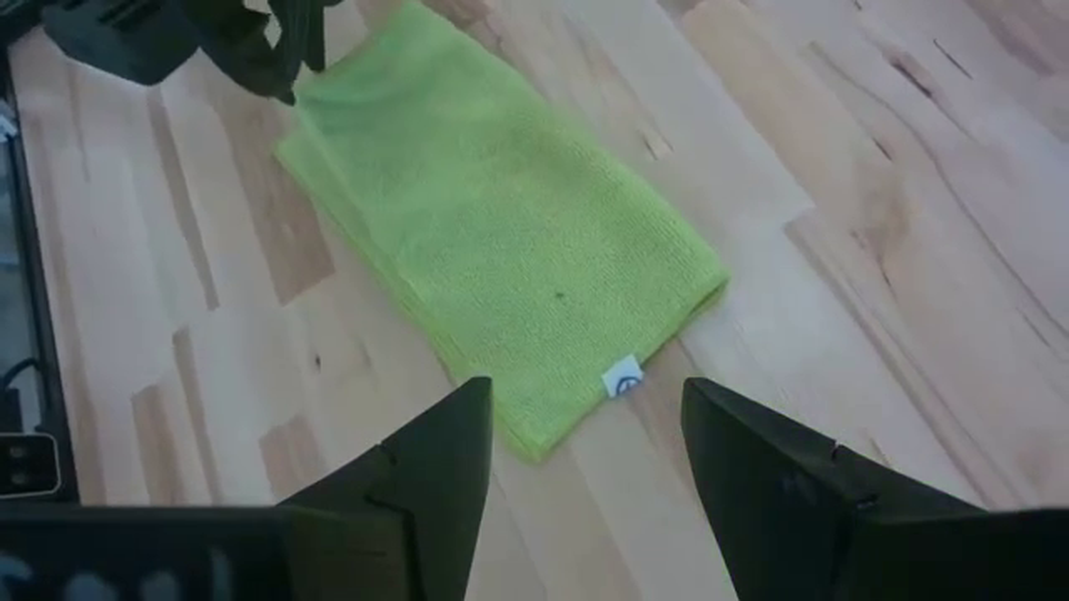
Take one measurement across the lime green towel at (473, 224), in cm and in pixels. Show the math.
Actual span ≈ 15.3 cm
Opposite edges: (394, 297), (577, 129)
Span in pixels = √((577 - 394)² + (297 - 129)²) = 248 px
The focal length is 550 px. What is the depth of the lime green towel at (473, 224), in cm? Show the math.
Depth = focal length · actual span / span in pixels = 550 · 15.3 / 248 = 33.9 cm
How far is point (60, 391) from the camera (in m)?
0.390
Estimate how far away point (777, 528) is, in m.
0.072
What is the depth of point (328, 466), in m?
0.322
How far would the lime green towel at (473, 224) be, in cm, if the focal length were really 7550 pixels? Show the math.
Depth = focal length · actual span / span in pixels = 7550 · 15.3 / 248 = 465.8 cm
